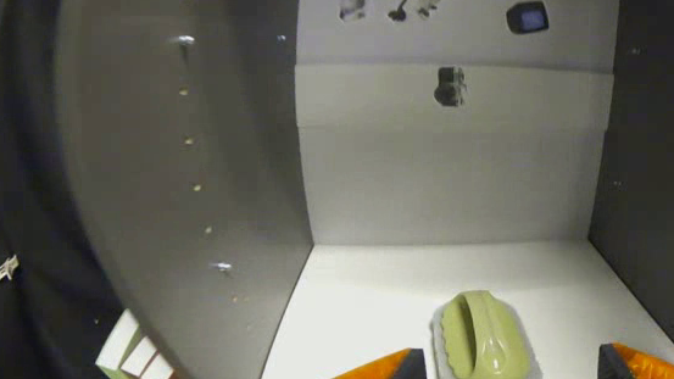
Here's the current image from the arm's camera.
Input: Guess how far the surface at [239, 311] is from the lens. Answer in cm.
Output: 29.5 centimeters
Input: camera distance: the green brush less than the surface at [501, 123]?
Output: Yes
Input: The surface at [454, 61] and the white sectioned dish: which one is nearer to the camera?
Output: I'd need a view that shows the white sectioned dish, and this one doesn't.
